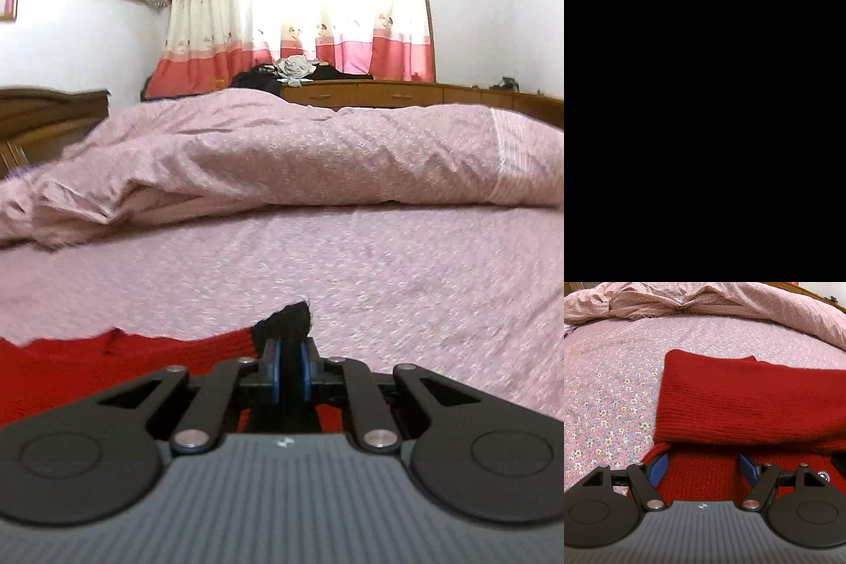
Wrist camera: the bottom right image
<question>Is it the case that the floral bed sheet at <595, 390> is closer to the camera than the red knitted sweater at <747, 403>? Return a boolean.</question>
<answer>false</answer>
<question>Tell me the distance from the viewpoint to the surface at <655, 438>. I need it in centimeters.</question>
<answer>approximately 15.7 centimeters</answer>
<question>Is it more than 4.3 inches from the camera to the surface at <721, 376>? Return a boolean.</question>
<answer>true</answer>
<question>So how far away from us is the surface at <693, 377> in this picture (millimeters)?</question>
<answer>approximately 198 millimeters</answer>
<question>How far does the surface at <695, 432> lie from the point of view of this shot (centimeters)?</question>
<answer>approximately 15.2 centimeters</answer>
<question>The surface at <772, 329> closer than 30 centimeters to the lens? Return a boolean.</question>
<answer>false</answer>
